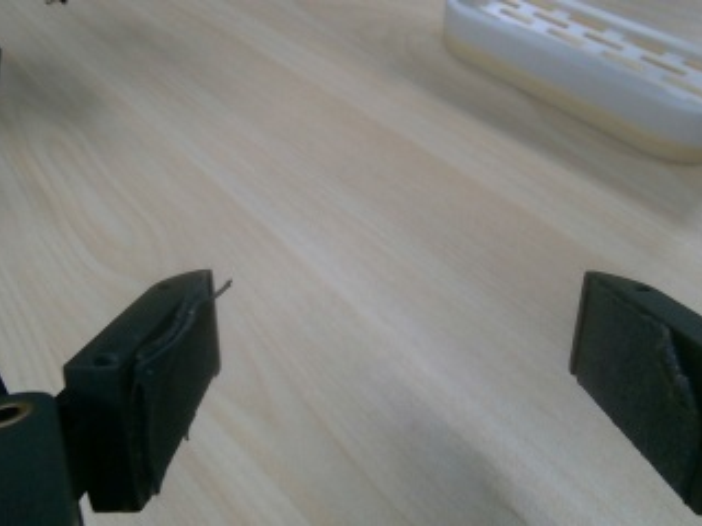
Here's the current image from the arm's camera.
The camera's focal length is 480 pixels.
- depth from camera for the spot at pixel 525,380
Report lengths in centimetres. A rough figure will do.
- 15cm.
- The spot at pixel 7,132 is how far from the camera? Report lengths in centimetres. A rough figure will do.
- 25cm.
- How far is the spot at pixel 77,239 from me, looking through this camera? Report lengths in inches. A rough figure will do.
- 8in.
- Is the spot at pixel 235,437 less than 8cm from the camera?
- No.
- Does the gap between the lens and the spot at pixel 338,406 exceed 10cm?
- Yes.
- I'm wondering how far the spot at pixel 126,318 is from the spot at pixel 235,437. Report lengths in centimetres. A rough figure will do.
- 9cm.
